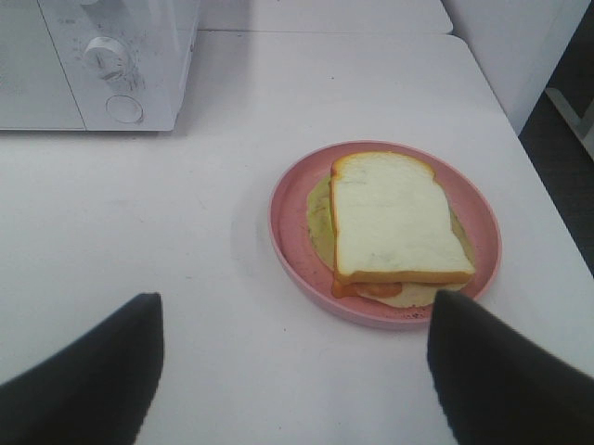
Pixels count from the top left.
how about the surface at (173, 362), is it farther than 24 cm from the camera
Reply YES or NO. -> YES.
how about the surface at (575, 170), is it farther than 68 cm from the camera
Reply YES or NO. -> YES.
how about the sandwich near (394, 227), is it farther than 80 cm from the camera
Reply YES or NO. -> NO.
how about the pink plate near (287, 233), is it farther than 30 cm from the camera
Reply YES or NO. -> YES.
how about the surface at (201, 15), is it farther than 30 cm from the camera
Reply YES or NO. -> YES.
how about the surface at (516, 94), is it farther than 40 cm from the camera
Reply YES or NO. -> YES.
